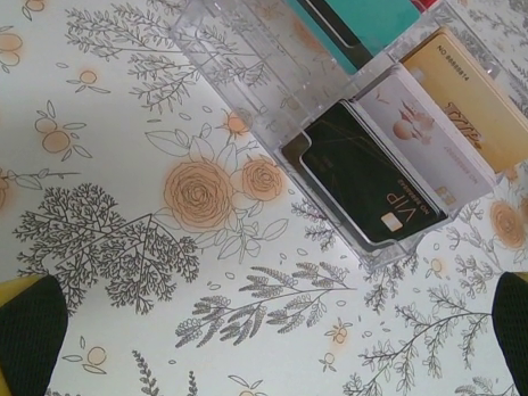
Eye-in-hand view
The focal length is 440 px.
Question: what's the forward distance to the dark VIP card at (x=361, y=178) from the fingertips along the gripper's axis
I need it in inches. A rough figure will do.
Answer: Around 6in forward.

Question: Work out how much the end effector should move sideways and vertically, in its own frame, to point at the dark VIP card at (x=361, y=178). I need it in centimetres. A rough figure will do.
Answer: Shift 5cm to the right and 6cm down.

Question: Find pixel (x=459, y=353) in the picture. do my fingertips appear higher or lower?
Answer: In the picture, the fingertips appear higher than pixel (x=459, y=353).

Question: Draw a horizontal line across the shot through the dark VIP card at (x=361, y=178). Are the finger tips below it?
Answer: Yes.

